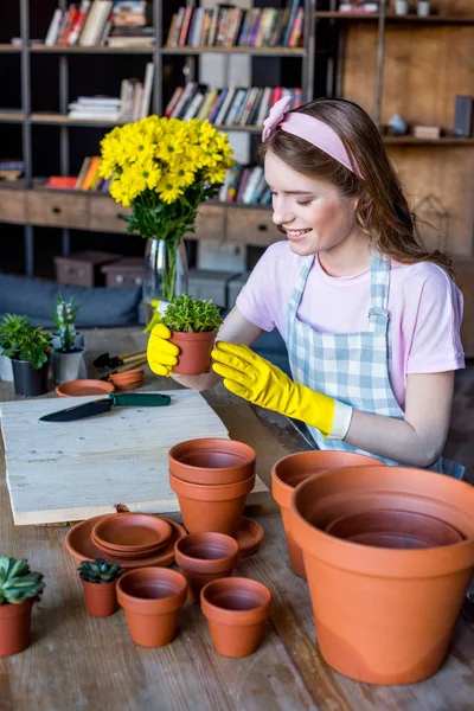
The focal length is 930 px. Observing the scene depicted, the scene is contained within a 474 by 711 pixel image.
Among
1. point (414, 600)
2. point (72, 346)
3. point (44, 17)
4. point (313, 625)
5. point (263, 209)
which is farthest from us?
point (44, 17)

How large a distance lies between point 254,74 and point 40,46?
1.31m

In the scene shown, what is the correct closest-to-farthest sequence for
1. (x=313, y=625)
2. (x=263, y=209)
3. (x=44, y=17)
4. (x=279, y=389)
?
(x=313, y=625)
(x=279, y=389)
(x=263, y=209)
(x=44, y=17)

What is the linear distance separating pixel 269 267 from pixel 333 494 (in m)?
0.96

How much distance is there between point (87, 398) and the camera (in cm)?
172

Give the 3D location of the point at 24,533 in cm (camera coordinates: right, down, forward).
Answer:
(-29, 24, 126)

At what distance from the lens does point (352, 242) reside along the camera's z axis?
5.57 ft

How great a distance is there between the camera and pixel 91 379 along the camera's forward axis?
192 centimetres

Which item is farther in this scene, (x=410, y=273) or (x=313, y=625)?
(x=410, y=273)

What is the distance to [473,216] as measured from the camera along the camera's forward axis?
5.45 metres

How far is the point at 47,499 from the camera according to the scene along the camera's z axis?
1.29m

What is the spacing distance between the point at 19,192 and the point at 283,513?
5.17 m

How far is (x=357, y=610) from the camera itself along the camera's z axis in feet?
2.92

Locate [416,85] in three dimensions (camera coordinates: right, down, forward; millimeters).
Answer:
(1025, -1540, 5336)

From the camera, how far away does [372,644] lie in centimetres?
91

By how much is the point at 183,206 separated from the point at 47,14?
477 cm

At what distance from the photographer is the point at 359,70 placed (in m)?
5.35

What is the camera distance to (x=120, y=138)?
2135 millimetres

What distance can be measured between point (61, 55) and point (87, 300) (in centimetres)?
341

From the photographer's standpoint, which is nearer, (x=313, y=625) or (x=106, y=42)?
(x=313, y=625)

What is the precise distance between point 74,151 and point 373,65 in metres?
2.36

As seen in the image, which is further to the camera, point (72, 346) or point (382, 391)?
point (72, 346)

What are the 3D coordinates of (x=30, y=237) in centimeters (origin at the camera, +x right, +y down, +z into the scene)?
(-134, -77, 607)
